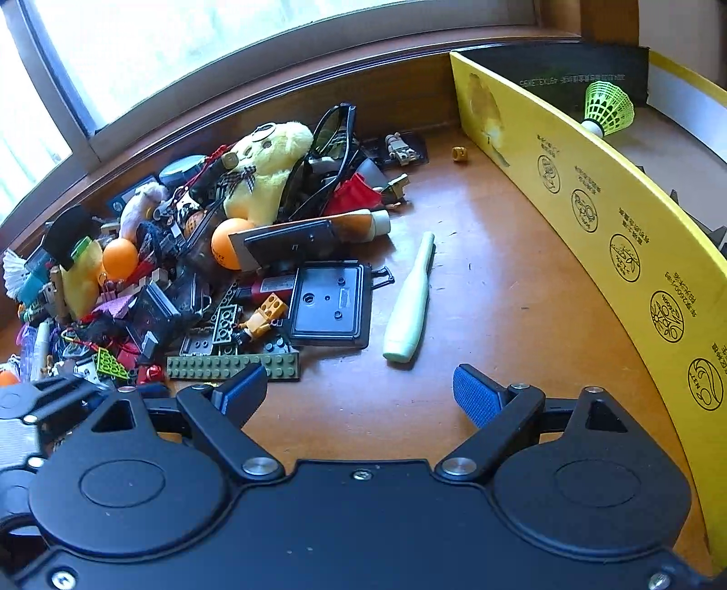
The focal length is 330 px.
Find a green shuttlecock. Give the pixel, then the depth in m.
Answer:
(607, 108), 0.243 m

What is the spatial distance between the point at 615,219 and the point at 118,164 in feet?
1.628

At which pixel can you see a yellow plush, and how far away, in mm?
(268, 167), 247 mm

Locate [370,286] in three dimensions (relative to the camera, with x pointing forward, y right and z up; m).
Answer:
(0.226, 0.007, 0.000)

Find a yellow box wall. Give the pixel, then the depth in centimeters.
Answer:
[590,204], 15.6 centimeters

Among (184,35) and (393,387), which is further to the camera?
(184,35)

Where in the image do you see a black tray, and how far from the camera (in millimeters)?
[329,306], 213 millimeters

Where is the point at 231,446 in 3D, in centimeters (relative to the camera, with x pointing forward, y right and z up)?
(6.0, -2.6, -3.3)

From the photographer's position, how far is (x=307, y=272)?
0.230 metres

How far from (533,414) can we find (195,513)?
0.253 ft

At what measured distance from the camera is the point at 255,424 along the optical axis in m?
0.185

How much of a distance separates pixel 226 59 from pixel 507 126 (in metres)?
0.353

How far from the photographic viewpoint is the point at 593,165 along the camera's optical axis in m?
0.136

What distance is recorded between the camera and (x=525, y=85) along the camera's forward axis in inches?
11.25

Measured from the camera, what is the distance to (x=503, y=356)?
0.570 feet

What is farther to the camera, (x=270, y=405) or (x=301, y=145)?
(x=301, y=145)

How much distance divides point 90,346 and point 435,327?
0.302m

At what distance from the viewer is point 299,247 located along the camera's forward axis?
227mm

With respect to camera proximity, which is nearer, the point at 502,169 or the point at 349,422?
the point at 349,422

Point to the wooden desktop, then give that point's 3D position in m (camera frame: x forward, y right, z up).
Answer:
(491, 290), at (0.203, 0.083, -0.003)

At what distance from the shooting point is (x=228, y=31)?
328 mm

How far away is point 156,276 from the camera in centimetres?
25.9

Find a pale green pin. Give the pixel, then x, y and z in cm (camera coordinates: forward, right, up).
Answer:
[409,304], at (19.9, 2.9, -1.0)
